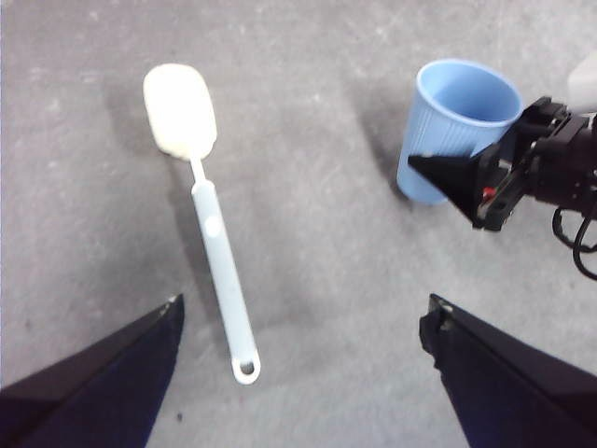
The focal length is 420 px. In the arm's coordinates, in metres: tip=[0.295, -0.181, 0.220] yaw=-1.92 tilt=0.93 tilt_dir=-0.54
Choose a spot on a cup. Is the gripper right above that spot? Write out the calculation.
Cup: at (453, 126)
Going straight down, the gripper lands at: (237, 408)
Gap right in the picture: about 0.142 m
Gap up in the picture: about 0.193 m
Picture right, in the arm's axes = (cos(yaw), sin(yaw)) = (cos(-1.92), sin(-1.92)) = (-0.342, -0.940)
Picture up, in the arm's axes = (-sin(yaw), cos(yaw)) = (0.940, -0.342)
Move = gap right * picture right + gap up * picture up = 0.142 * (-0.342, -0.940) + 0.193 * (0.940, -0.342) = (0.133, -0.199) m
New position = tip + move = (0.295, -0.181) + (0.133, -0.199) = (0.428, -0.380) m
Distance to move = sqrt(0.133^2 + (-0.199)^2) = 0.239 m
Lined up (within 0.02 m)? 0.239 >= 0.02, so no
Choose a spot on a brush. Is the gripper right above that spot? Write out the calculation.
Brush: at (208, 204)
Going straight down, the gripper lands at: (237, 408)
Gap right in the picture: about -0.039 m
Gap up in the picture: about 0.151 m
Picture right, in the arm's axes = (cos(yaw), sin(yaw)) = (cos(-1.92), sin(-1.92)) = (-0.342, -0.940)
Picture up, in the arm's axes = (-sin(yaw), cos(yaw)) = (0.940, -0.342)
Move = gap right * picture right + gap up * picture up = -0.039 * (-0.342, -0.940) + 0.151 * (0.940, -0.342) = (0.155, -0.015) m
New position = tip + move = (0.295, -0.181) + (0.155, -0.015) = (0.450, -0.196) m
Distance to move = sqrt(0.155^2 + (-0.015)^2) = 0.156 m
Lined up (within 0.02 m)? 0.156 >= 0.02, so no
